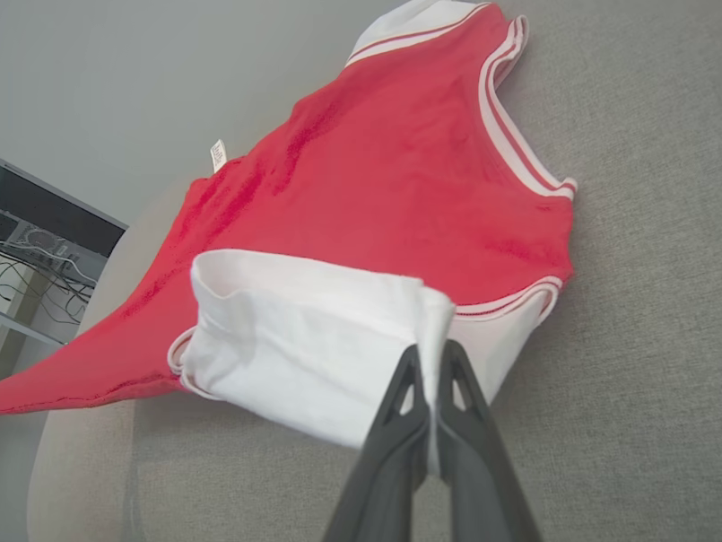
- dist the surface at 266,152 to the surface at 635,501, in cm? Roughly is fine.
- 40 centimetres
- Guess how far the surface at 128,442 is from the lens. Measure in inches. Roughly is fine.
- 16 inches
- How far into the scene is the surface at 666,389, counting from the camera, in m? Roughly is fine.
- 0.16 metres
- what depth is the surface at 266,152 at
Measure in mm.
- 439 millimetres
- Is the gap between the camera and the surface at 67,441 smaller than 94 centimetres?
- yep
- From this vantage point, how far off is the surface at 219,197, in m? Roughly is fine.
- 0.46 metres
